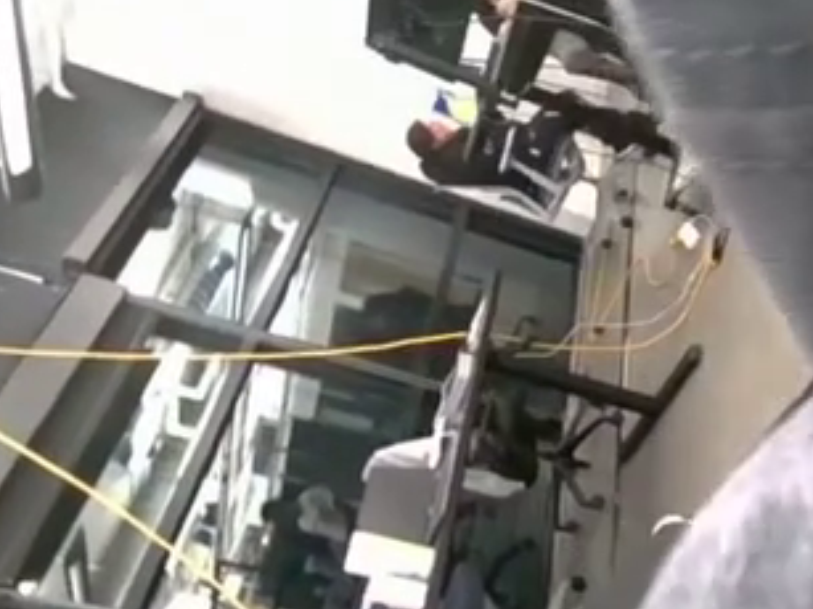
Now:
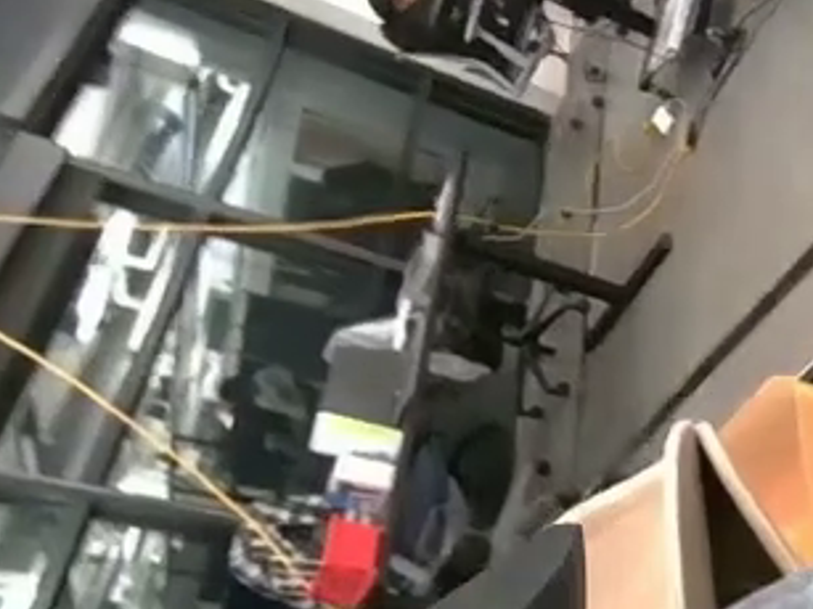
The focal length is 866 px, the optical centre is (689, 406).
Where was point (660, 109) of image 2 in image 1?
[686, 225]
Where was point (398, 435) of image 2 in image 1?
[431, 553]
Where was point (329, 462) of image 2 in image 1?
[363, 582]
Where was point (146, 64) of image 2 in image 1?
[205, 208]
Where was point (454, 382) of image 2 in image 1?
[488, 499]
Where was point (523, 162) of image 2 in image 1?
[557, 283]
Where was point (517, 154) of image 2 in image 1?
[552, 276]
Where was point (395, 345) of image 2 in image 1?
[430, 463]
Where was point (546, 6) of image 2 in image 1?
[576, 136]
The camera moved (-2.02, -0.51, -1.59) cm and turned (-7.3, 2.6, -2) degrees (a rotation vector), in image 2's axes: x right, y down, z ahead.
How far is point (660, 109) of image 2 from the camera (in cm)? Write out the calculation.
Same point in image 1: (686, 225)
Lens distortion: small
Corrected for the turn = (686, 225) rotated by (7.3, -2.6, 2) degrees = (654, 105)
Shift in x = 654 - 660 = -6 px, too small to triangulate
Depth ≈ 390.6 cm
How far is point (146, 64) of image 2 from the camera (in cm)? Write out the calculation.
Same point in image 1: (205, 208)
Lens distortion: small
Corrected for the turn = (205, 208) rotated by (7.3, -2.6, 2) degrees = (141, 61)
Shift in x = 141 - 146 = -5 px, too small to triangulate
Depth ≈ 454.5 cm
